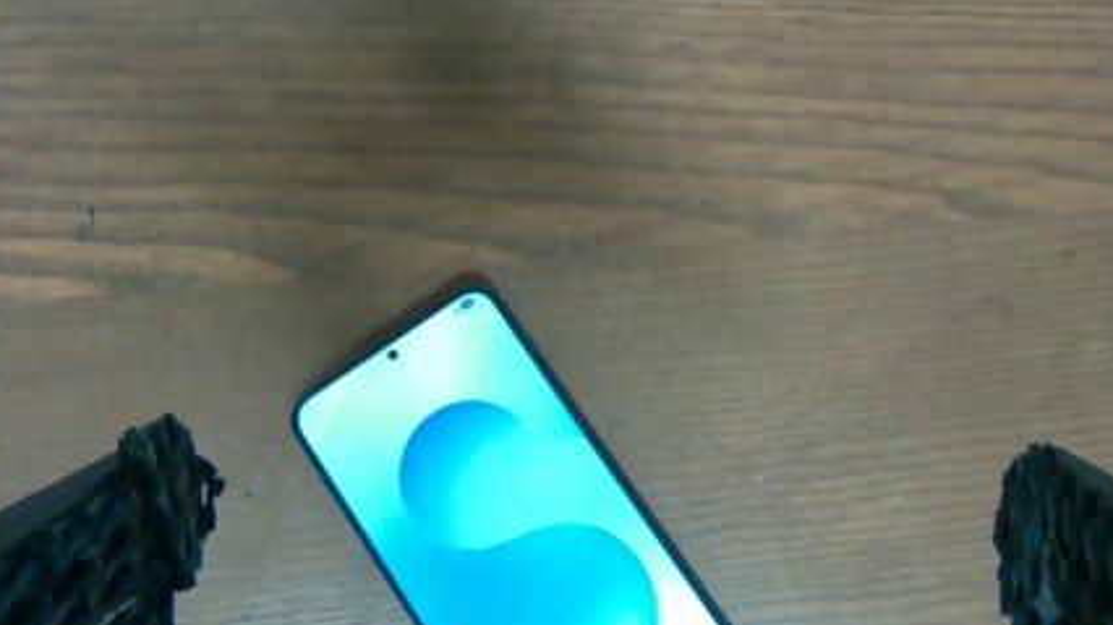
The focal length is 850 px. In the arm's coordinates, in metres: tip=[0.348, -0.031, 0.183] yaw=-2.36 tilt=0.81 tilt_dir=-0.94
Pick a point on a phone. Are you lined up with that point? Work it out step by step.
Phone: at (523, 550)
Going straight down, the gripper lands at: (506, 496)
Offset right in the picture ≈ 0.006 m
Offset up in the picture ≈ -0.016 m
Picture right, in the arm's axes = (cos(yaw), sin(yaw)) = (cos(-2.36), sin(-2.36)) = (-0.710, -0.704)
Picture up, in the arm's axes = (-sin(yaw), cos(yaw)) = (0.704, -0.710)
Move = offset right · picture right + offset up · picture up = 0.006 · (-0.710, -0.704) + (-0.016) · (0.704, -0.710) = (-0.016, 0.007) m
Goal = tip + move = (0.348, -0.031) + (-0.016, 0.007) = (0.332, -0.024) m
Length of the move = √((-0.016)² + 0.007²) = 0.017 m
Lined up (within 0.02 m)? 0.017 < 0.02, so yes
